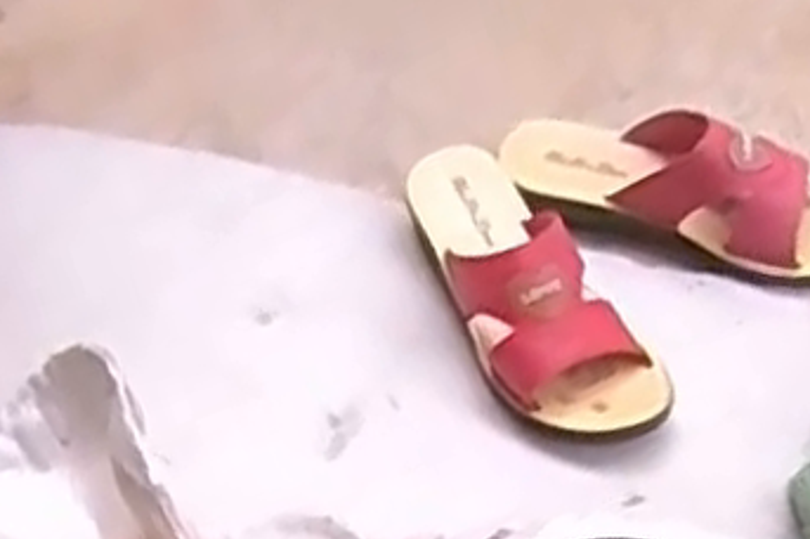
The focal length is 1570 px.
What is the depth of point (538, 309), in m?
0.889
